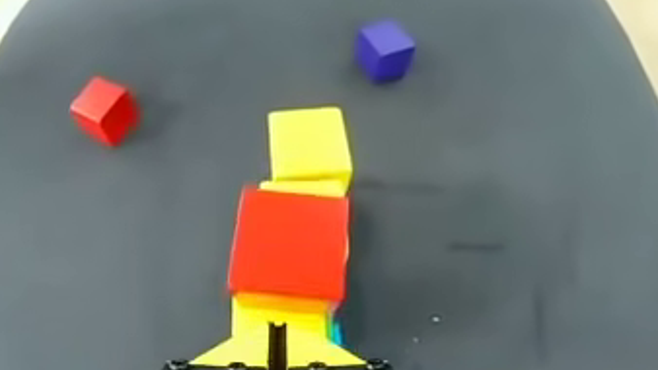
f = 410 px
nearest pick (the small red cube seen at [106, 110], the yellow cube seen at [308, 145]): the yellow cube
the yellow cube seen at [308, 145] measured width: 0.030 meters
camera-to-purple cube seen at [386, 47] distance: 0.266 meters
